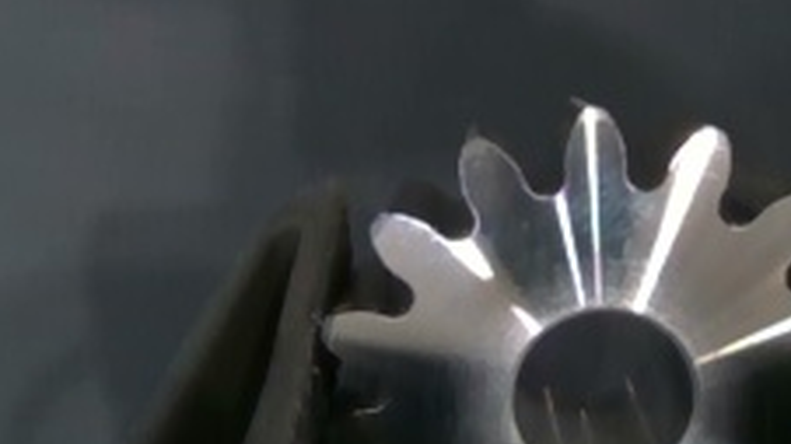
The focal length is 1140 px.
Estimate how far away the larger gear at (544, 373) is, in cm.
9.7
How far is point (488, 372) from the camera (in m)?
0.097
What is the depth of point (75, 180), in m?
0.172
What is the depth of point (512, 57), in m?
0.172
